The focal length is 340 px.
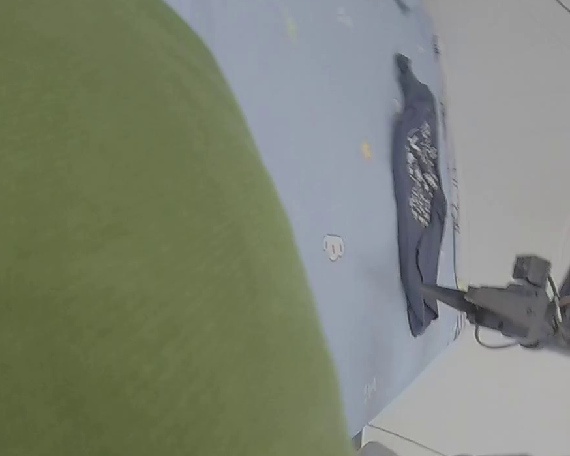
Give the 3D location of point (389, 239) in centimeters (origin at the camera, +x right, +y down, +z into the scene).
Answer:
(19.3, 1.7, 61.7)

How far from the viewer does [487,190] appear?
1.027 meters

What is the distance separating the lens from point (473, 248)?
1043 millimetres

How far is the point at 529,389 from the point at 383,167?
0.891m

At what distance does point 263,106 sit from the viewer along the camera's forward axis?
36.5 cm

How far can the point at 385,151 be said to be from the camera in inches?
25.02

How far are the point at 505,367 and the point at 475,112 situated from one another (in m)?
0.833

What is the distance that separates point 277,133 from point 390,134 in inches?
14.31

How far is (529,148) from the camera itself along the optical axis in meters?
0.946

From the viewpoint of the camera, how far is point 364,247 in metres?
0.532

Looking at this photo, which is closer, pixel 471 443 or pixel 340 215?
pixel 340 215

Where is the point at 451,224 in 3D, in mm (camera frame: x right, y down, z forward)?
(529, -24, 1035)

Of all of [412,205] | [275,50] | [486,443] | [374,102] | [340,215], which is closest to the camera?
[275,50]

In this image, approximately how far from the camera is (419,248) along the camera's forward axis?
71.2cm

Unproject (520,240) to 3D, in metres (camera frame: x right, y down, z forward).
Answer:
(0.733, 0.012, 0.948)

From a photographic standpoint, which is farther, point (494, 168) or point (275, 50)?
point (494, 168)

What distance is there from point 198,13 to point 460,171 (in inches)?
40.35

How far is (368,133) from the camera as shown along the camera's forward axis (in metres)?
0.580

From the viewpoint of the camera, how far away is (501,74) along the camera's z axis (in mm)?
1003

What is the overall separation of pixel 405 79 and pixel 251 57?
0.515 m

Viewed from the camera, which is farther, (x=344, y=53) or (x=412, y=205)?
(x=412, y=205)

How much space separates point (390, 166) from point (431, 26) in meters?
0.853

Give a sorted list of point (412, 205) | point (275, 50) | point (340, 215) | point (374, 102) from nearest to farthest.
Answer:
point (275, 50) < point (340, 215) < point (374, 102) < point (412, 205)
